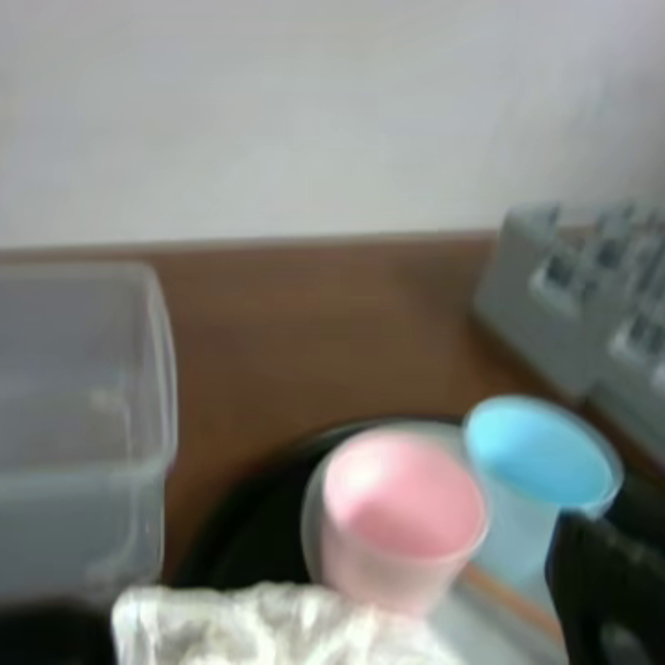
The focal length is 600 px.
the pink cup from gripper fingertips: 22.2 cm.
the paper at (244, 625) lateral displacement from the jaws: Left 0.7 cm.
the paper axial distance ahead of gripper: 11.8 cm.
